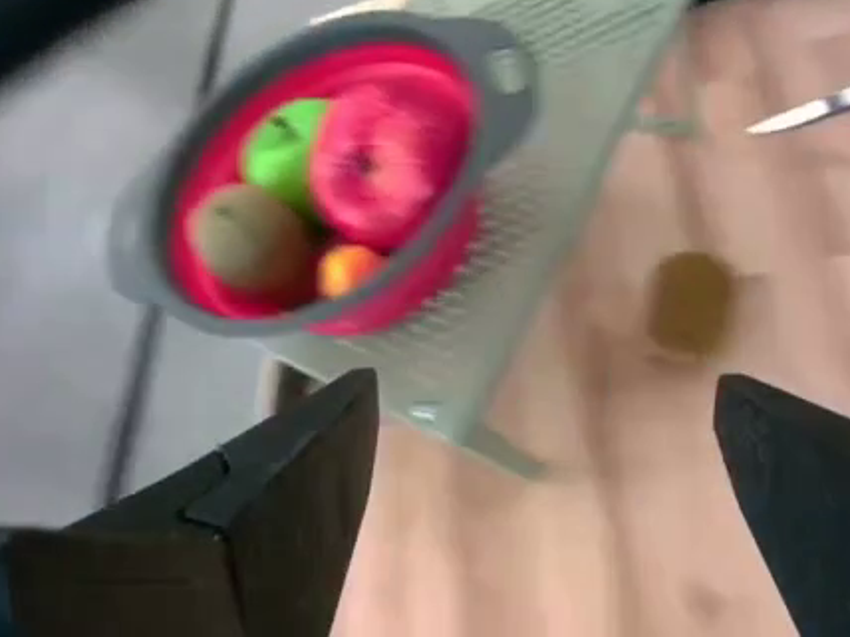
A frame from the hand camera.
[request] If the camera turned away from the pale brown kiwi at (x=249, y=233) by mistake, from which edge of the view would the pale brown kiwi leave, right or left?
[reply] left
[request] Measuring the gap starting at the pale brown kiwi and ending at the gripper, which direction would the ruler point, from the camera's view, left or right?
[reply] right
